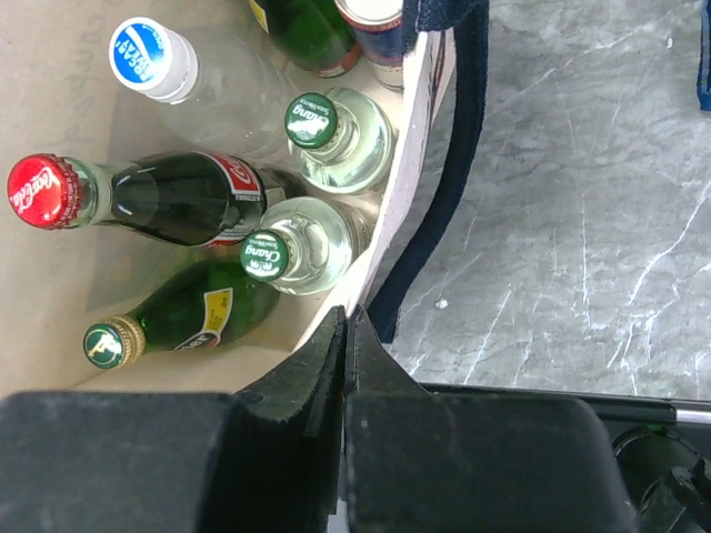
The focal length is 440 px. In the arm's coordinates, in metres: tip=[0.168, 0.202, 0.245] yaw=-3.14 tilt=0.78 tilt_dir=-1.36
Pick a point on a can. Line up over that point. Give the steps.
Can: at (376, 21)
Going straight down, the gripper lands at: (416, 255)
Offset right in the picture ≈ -0.012 m
Offset up in the picture ≈ 0.142 m
Picture right, in the arm's axes = (cos(yaw), sin(yaw)) = (cos(-3.14), sin(-3.14)) = (-1.000, -0.002)
Picture up, in the arm's axes = (-sin(yaw), cos(yaw)) = (0.002, -1.000)
Move = offset right × picture right + offset up × picture up = -0.012 × (-1.000, -0.002) + 0.142 × (0.002, -1.000) = (0.012, -0.142) m
New position = tip + move = (0.168, 0.202) + (0.012, -0.142) = (0.180, 0.060) m
Distance to move = √(0.012² + (-0.142)²) = 0.143 m
Already lined up (within 0.02 m)? 0.143 ≥ 0.02, so no
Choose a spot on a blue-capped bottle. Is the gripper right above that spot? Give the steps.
Blue-capped bottle: at (220, 94)
Going straight down, the gripper lands at: (416, 255)
Offset right in the picture ≈ -0.083 m
Offset up in the picture ≈ 0.095 m
Picture right, in the arm's axes = (cos(yaw), sin(yaw)) = (cos(-3.14), sin(-3.14)) = (-1.000, -0.002)
Picture up, in the arm's axes = (-sin(yaw), cos(yaw)) = (0.002, -1.000)
Move = offset right × picture right + offset up × picture up = -0.083 × (-1.000, -0.002) + 0.095 × (0.002, -1.000) = (0.083, -0.095) m
New position = tip + move = (0.168, 0.202) + (0.083, -0.095) = (0.251, 0.107) m
Distance to move = √(0.083² + (-0.095)²) = 0.126 m
Lined up (within 0.02 m)? 0.126 ≥ 0.02, so no
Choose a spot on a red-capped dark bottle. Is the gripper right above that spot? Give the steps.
Red-capped dark bottle: at (189, 199)
Going straight down, the gripper lands at: (416, 255)
Offset right in the picture ≈ -0.100 m
Offset up in the picture ≈ 0.043 m
Picture right, in the arm's axes = (cos(yaw), sin(yaw)) = (cos(-3.14), sin(-3.14)) = (-1.000, -0.002)
Picture up, in the arm's axes = (-sin(yaw), cos(yaw)) = (0.002, -1.000)
Move = offset right × picture right + offset up × picture up = -0.100 × (-1.000, -0.002) + 0.043 × (0.002, -1.000) = (0.100, -0.043) m
New position = tip + move = (0.168, 0.202) + (0.100, -0.043) = (0.268, 0.159) m
Distance to move = √(0.100² + (-0.043)²) = 0.109 m
Lined up (within 0.02 m)? 0.109 ≥ 0.02, so no
